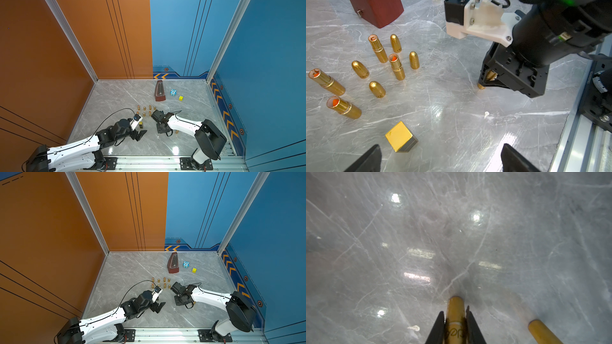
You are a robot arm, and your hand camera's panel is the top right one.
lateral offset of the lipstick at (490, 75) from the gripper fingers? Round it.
Best guess: 8 centimeters to the right.
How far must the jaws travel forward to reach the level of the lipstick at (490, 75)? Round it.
Approximately 13 centimeters.
